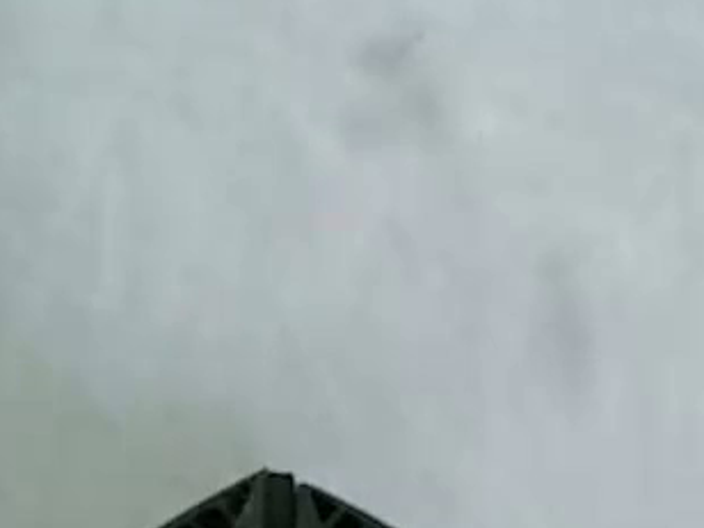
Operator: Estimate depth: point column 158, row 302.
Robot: Approximately 157 mm
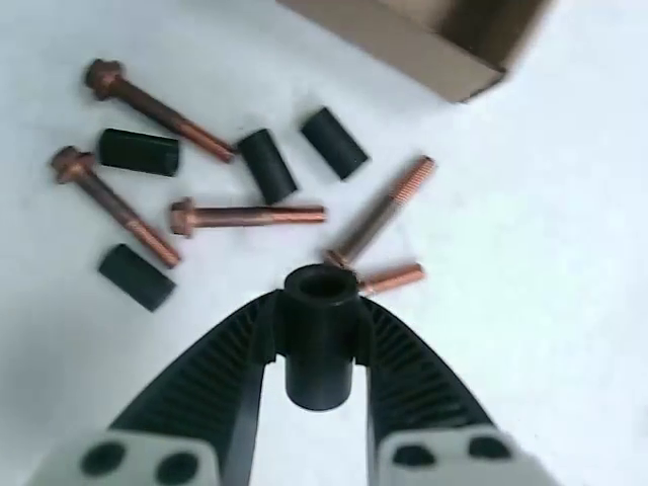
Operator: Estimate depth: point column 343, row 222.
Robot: Approximately 229 mm
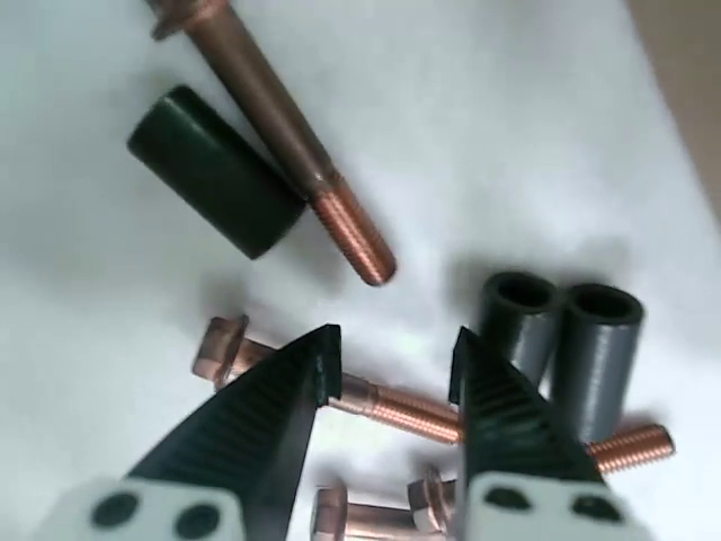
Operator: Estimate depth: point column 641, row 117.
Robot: Approximately 104 mm
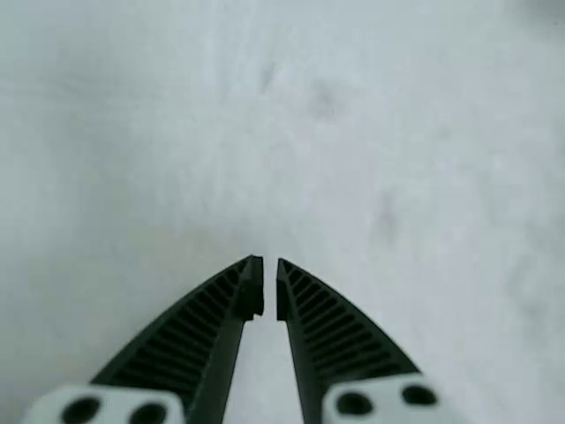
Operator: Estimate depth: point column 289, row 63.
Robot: Approximately 172 mm
